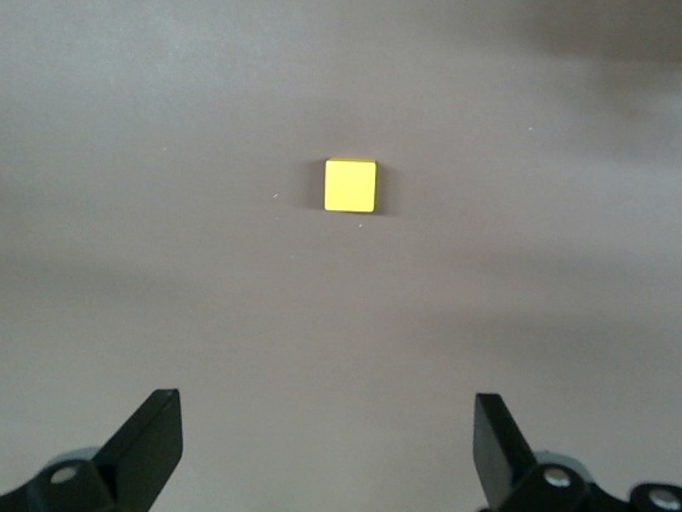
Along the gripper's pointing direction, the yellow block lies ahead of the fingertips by 348mm.
